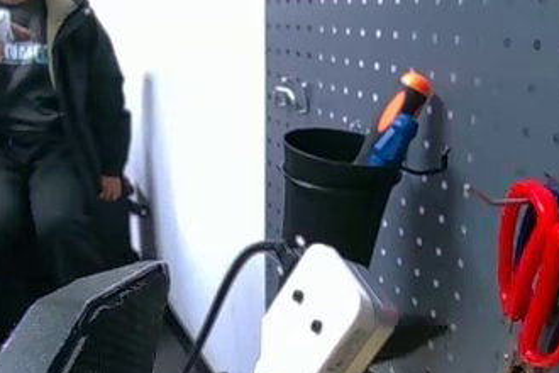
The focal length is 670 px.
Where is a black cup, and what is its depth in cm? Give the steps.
Position in the image: (334, 197)
Endpoints: (285, 174), (384, 207)
Span in pixels = √((384 − 285)² + (207 − 174)²) = 104 px
Real span ≈ 7.0 cm
Depth = focal length × real span / span in pixels = 670 × 7.0 / 104 = 45.1 cm
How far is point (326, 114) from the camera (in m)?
0.611
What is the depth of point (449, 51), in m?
0.440
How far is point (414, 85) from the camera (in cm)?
44.4
